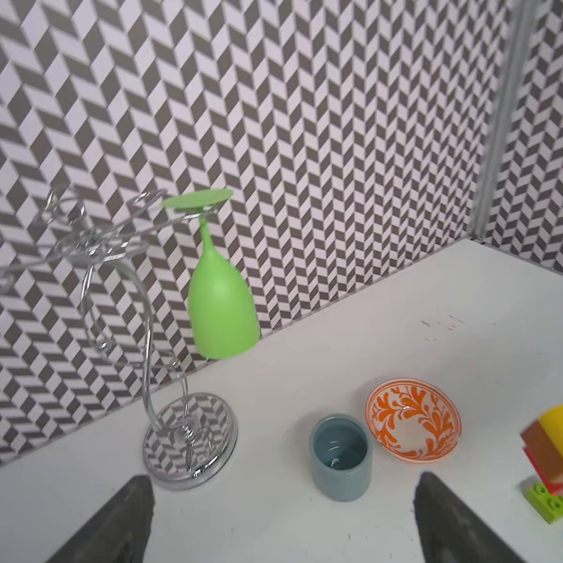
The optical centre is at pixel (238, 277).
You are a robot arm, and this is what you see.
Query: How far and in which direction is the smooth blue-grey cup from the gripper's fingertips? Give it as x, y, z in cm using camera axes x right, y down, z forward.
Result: (9.3, 12.0, 32.5)
